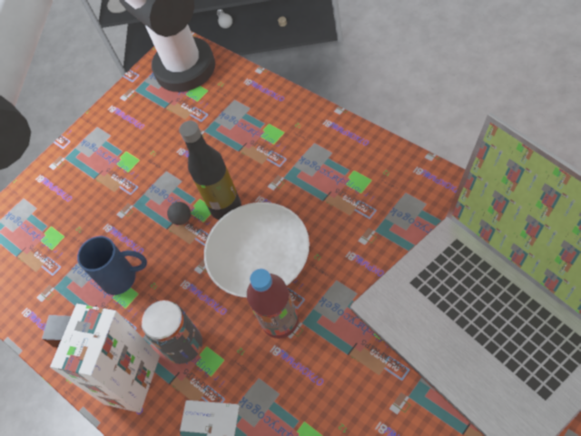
Compute the depth of the box at (x=106, y=358) in camera coordinates. Reply in plain English.
Answer: 94.5 cm, roughly.
How long would a straight line from the box at (x=106, y=358) to the laptop at (x=495, y=292) be? Reply in plain English.
Answer: 58.9 cm
Now find how far the bowl at (x=255, y=245) is from the ball at (x=179, y=213). Reply in plain English.
Answer: It's about 14.7 cm.
camera to the ball at (x=179, y=213) distance pls
Reply in plain English.
Answer: The depth is 120.2 cm.
